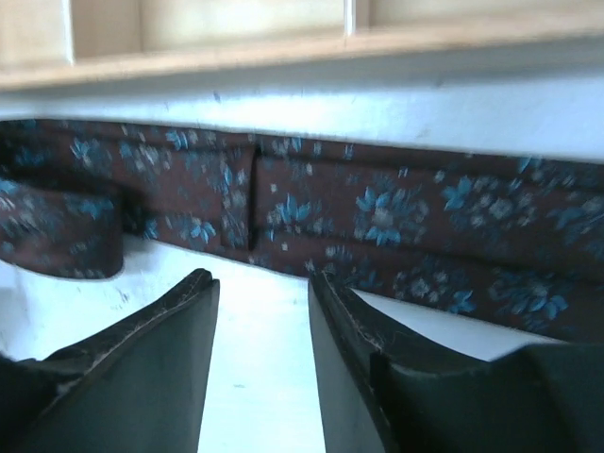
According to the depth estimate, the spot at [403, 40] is 12.8 centimeters from the camera.
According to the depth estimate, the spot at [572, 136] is 16.5 centimeters from the camera.
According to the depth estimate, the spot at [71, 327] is 24.2 centimeters from the camera.
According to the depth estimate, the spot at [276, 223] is 19.0 centimeters from the camera.
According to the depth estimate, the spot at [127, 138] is 20.3 centimeters from the camera.
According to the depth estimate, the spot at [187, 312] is 9.7 centimeters from the camera.
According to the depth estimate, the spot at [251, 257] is 19.9 centimeters from the camera.
